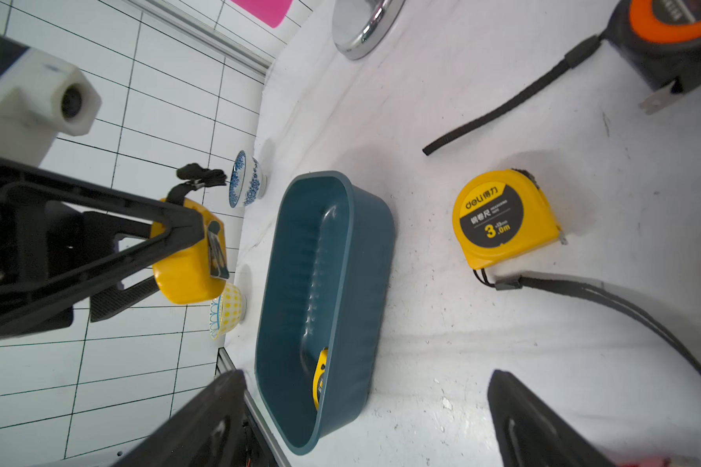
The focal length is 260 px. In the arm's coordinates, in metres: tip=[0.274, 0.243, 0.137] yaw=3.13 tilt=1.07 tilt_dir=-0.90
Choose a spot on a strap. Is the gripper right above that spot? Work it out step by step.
Strap: at (587, 46)
Spot straight below the gripper: (509, 357)
Error right in the picture ≈ 0.073 m
Error up in the picture ≈ 0.169 m
Picture right, in the arm's axes = (cos(yaw), sin(yaw)) = (cos(3.13), sin(3.13)) = (-1.000, 0.012)
Picture up, in the arm's axes = (-sin(yaw), cos(yaw)) = (-0.012, -1.000)
Move = error right × picture right + error up × picture up = 0.073 × (-1.000, 0.012) + 0.169 × (-0.012, -1.000) = (-0.075, -0.168) m
New position = tip + move = (0.274, 0.243) + (-0.075, -0.168) = (0.199, 0.075) m
Distance to move = √((-0.075)² + (-0.168)²) = 0.184 m
Lined up (within 0.02 m)? 0.184 ≥ 0.02, so no
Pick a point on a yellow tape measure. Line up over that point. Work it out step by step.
Yellow tape measure: at (503, 218)
Spot straight below the gripper: (509, 357)
Error right in the picture ≈ 0.019 m (as if seen from straight overhead; perspective puts the point's pixel left of the landing spot)
Error up in the picture ≈ 0.077 m
Picture right, in the arm's axes = (cos(yaw), sin(yaw)) = (cos(3.13), sin(3.13)) = (-1.000, 0.012)
Picture up, in the arm's axes = (-sin(yaw), cos(yaw)) = (-0.012, -1.000)
Move = error right × picture right + error up × picture up = 0.019 × (-1.000, 0.012) + 0.077 × (-0.012, -1.000) = (-0.020, -0.077) m
New position = tip + move = (0.274, 0.243) + (-0.020, -0.077) = (0.254, 0.166) m
Distance to move = √((-0.020)² + (-0.077)²) = 0.080 m
Lined up to begin with (within 0.02 m)? 0.080 ≥ 0.02, so no
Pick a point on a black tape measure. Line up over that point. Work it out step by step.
Black tape measure: at (673, 41)
Spot straight below the gripper: (509, 357)
Error right in the picture ≈ 0.099 m
Error up in the picture ≈ 0.125 m
Picture right, in the arm's axes = (cos(yaw), sin(yaw)) = (cos(3.13), sin(3.13)) = (-1.000, 0.012)
Picture up, in the arm's axes = (-sin(yaw), cos(yaw)) = (-0.012, -1.000)
Move = error right × picture right + error up × picture up = 0.099 × (-1.000, 0.012) + 0.125 × (-0.012, -1.000) = (-0.101, -0.124) m
New position = tip + move = (0.274, 0.243) + (-0.101, -0.124) = (0.173, 0.119) m
Distance to move = √((-0.101)² + (-0.124)²) = 0.160 m
Lined up to begin with (within 0.02 m)? 0.160 ≥ 0.02, so no
